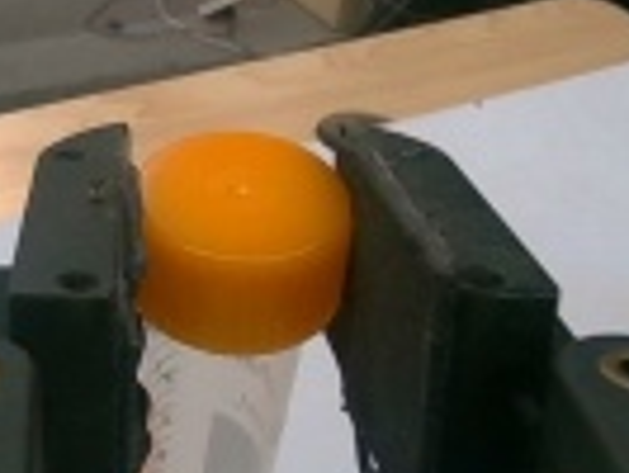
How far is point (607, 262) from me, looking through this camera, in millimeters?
That's 438 millimeters.
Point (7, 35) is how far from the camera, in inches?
72.3 inches, roughly.
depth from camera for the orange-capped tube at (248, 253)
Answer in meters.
Around 0.094 meters.
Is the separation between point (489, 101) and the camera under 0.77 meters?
yes
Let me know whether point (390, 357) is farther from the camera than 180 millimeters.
no
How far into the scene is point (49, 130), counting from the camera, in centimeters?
Close to 47.8 centimeters.
